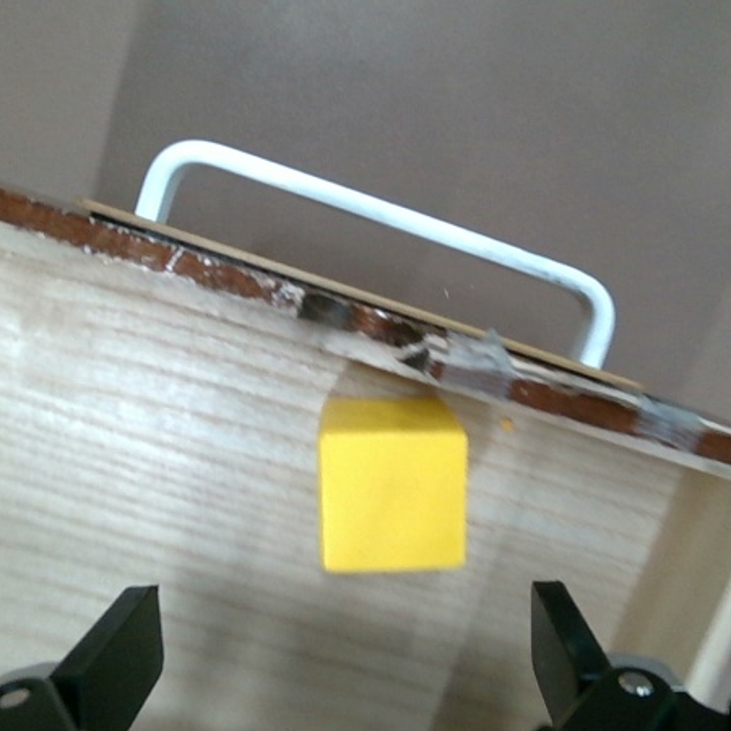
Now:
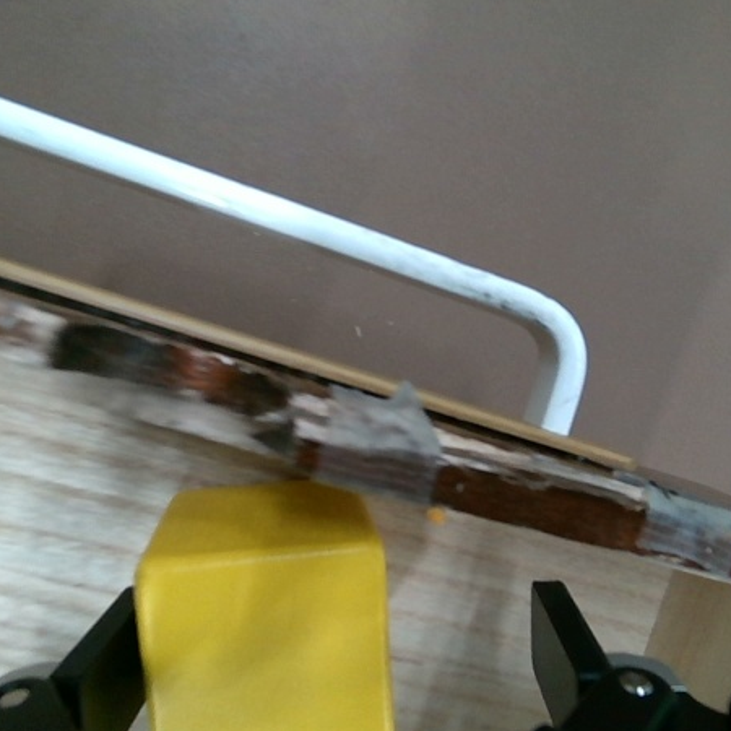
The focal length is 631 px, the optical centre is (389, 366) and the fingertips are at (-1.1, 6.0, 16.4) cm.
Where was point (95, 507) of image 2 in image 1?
[279, 411]
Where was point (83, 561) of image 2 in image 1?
[271, 446]
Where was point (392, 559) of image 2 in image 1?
[471, 449]
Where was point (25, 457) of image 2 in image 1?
[236, 376]
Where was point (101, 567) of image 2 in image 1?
[282, 450]
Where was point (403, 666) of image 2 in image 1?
[479, 530]
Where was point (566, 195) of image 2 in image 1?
[617, 182]
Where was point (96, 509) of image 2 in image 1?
[280, 412]
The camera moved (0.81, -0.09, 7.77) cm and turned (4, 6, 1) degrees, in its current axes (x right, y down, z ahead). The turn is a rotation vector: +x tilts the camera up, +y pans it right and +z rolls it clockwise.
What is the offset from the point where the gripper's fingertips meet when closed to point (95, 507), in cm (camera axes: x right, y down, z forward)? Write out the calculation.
Same point in image 1: (279, 411)
Lens distortion: small
Corrected for the turn = (279, 411) rotated by (-4, -6, -1) degrees = (209, 460)
Disparity in x = 209 - 95 = 114 px
Pixels from centre = 209 - 389 = -180 px
Depth = (focal length * move right - pixels from centre * move ahead) / disparity = (631 * 0.81 - (-180) * 7.77) / 114 = (511.11 - (-1398.6)) / 114 = 1909.71 / 114 = 16.8 cm
Right of the camera = (x - centre x) * depth / focal length = (95 - 389) * 16.8 / 631 = -7.8 cm
Down from the camera = (y - centre y) * depth / focal length = (507 - 366) * 16.8 / 631 = 3.8 cm
Offset = (right, down, depth) - fingertips = (-7.8, 3.8, 16.8) - (-1.1, 6.0, 16.4) = (-6.7, -2.2, 0.4) cm
Is that point where the fingertips would close? no
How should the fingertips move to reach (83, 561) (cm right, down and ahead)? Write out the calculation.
Same point in image 1: (271, 446)
Lens distortion: small
Corrected for the turn = (271, 446) rotated by (-4, -6, -1) degrees = (201, 497)
Disparity in x = 201 - 83 = 118 px
Pixels from centre = 201 - 389 = -188 px
Depth = (focal length * move right - pixels from centre * move ahead) / disparity = (631 * 0.81 - (-188) * 7.77) / 118 = (511.11 - (-1460.76)) / 118 = 1971.87 / 118 = 16.7 cm
Right of the camera = (x - centre x) * depth / focal length = (83 - 389) * 16.7 / 631 = -8.1 cm
Down from the camera = (y - centre y) * depth / focal length = (561 - 366) * 16.7 / 631 = 5.2 cm
Offset = (right, down, depth) - fingertips = (-8.1, 5.2, 16.7) - (-1.1, 6.0, 16.4) = (-7.0, -0.8, 0.3) cm
Is that point where the fingertips would close? no
